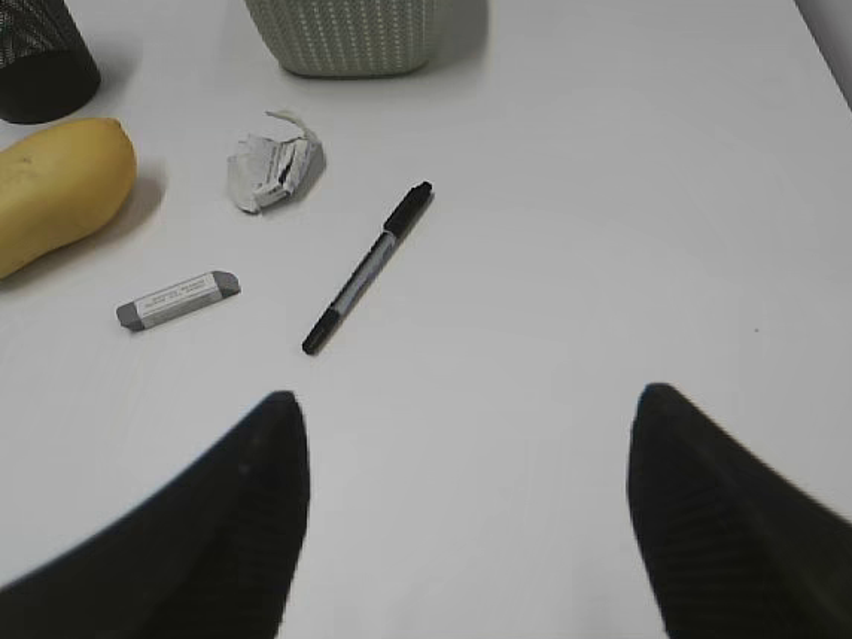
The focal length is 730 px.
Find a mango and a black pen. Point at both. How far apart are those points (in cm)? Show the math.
Mango: at (67, 177), depth: about 41.7 cm
Black pen: at (405, 215), depth: about 44.5 cm
Offset across the image: about 18.9 cm
Depth offset = 44.5 - 41.7 = 2.8 cm
Straight-line distance = sqrt(offset across the image^2 + depth offset^2) = sqrt(18.9^2 + 2.8^2) = 19.1 cm
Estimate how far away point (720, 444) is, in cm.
9.7
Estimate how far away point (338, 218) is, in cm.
45.8
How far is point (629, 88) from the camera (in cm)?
52.7
